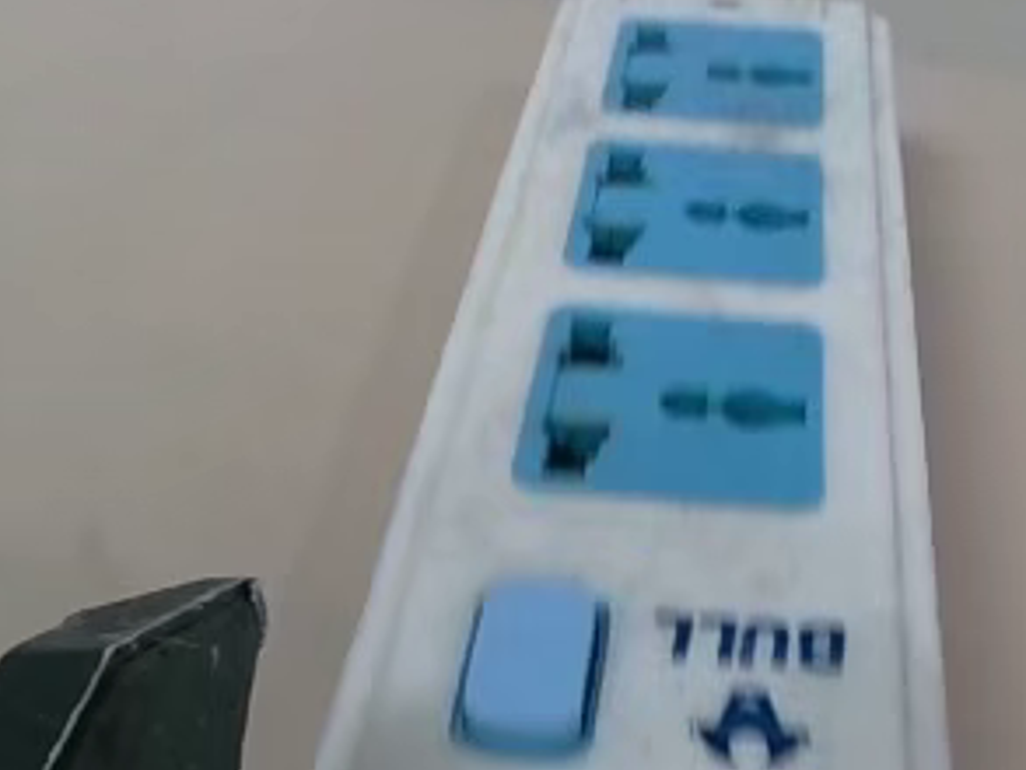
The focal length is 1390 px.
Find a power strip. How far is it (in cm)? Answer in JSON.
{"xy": [674, 460], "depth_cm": 15.3}
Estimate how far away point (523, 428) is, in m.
0.155
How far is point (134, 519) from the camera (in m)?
0.188
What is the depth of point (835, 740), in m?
0.127
